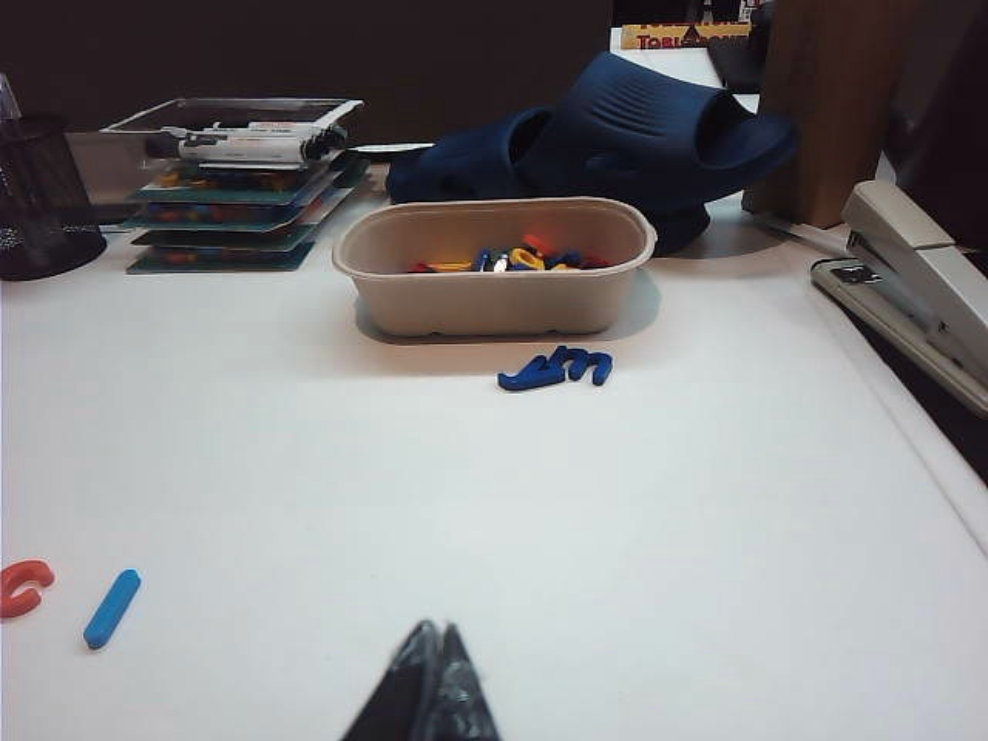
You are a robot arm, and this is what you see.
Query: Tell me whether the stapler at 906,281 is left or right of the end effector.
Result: right
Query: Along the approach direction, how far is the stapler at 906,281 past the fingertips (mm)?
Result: 293
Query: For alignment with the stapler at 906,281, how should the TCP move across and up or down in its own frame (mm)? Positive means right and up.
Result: 222, -78
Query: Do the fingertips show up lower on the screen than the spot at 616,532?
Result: yes
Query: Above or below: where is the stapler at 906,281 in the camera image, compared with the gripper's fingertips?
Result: above
